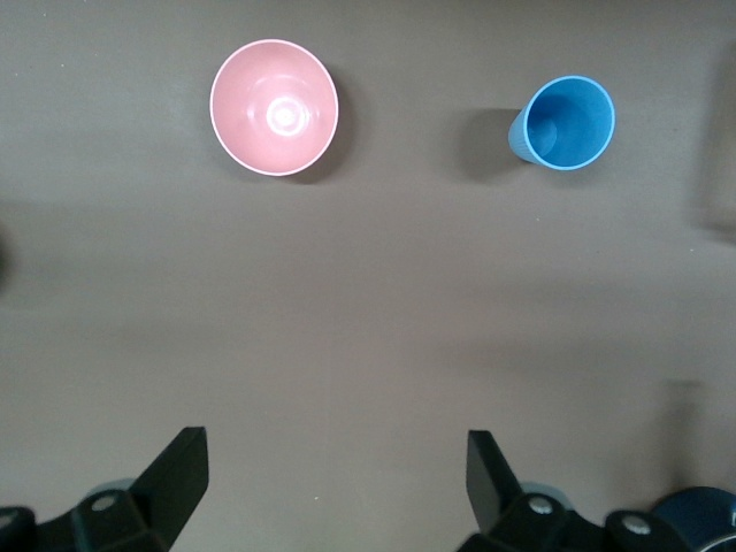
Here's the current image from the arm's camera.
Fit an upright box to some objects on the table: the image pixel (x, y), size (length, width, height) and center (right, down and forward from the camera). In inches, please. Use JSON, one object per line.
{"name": "blue cup", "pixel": [568, 122], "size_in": [3.3, 3.1, 4.0], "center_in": [7.3, -6.0, 17.9]}
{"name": "pink bowl", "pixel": [274, 107], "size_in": [5.2, 5.2, 1.8], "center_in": [-3.9, -7.1, 19.4]}

